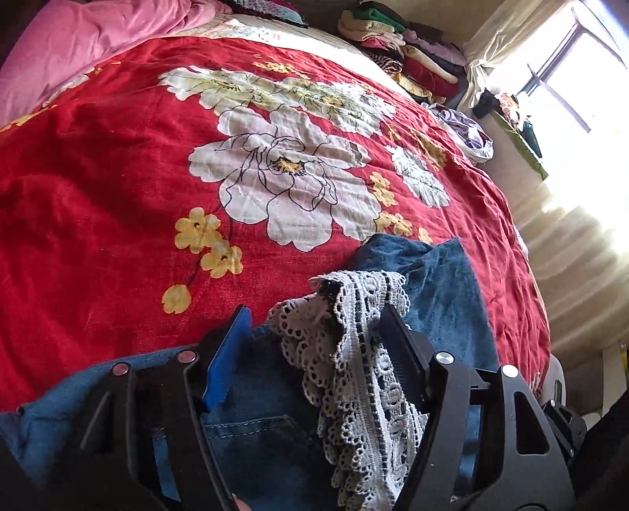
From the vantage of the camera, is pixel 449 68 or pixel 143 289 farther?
pixel 449 68

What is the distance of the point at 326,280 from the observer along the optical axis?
10.9 centimetres

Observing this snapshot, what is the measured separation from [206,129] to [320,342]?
179mm

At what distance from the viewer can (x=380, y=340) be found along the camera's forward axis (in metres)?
0.105

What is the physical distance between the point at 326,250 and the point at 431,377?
11.0cm

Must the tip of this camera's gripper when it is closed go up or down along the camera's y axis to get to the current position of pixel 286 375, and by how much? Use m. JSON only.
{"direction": "down", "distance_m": 0.024}

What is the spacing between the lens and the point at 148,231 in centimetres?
11.7

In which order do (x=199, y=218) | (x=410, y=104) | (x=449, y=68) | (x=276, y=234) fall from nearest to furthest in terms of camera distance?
(x=199, y=218), (x=276, y=234), (x=410, y=104), (x=449, y=68)

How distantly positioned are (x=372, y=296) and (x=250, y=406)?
0.076 meters

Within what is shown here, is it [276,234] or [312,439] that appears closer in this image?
[312,439]

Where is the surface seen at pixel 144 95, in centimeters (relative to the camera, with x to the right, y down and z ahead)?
(-14.2, -13.0, 13.4)

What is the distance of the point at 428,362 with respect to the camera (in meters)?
0.073

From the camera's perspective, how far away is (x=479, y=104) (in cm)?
129.7

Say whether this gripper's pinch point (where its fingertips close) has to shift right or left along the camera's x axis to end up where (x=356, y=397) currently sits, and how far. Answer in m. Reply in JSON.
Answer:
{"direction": "right", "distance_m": 0.019}

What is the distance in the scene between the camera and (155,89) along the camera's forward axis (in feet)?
0.465

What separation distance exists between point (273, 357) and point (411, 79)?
71.45 inches

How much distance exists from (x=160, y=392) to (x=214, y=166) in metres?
0.146

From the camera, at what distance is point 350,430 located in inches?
3.24

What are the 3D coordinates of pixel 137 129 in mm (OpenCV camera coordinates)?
(-131, -90, 127)

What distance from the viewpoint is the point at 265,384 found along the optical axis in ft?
0.321

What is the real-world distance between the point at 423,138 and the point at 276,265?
1.196 ft

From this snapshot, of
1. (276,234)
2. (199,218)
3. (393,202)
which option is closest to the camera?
(199,218)

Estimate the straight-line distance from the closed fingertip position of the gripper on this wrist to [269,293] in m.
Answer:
0.027

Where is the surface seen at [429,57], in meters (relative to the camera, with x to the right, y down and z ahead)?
(0.812, -1.349, 1.142)

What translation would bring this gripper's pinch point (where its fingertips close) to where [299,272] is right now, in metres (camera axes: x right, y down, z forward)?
(-0.008, -0.021, 0.017)

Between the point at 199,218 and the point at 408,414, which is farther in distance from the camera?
the point at 199,218

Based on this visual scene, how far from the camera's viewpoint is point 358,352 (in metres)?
0.098
